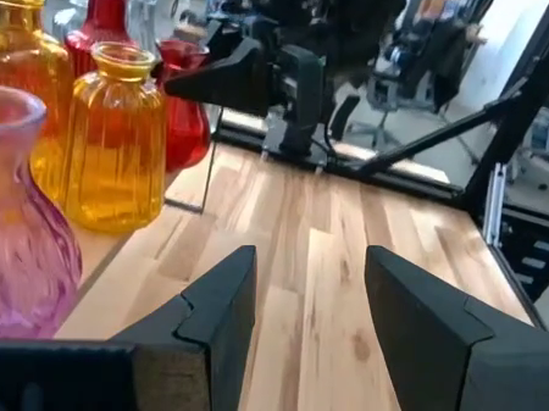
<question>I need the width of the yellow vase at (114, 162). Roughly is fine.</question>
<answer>Roughly 5 cm.</answer>
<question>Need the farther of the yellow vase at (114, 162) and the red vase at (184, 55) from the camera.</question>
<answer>The red vase.</answer>
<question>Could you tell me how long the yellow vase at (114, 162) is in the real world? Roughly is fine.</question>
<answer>Roughly 11 cm.</answer>
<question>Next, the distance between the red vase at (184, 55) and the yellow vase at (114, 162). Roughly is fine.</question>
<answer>Roughly 12 cm.</answer>
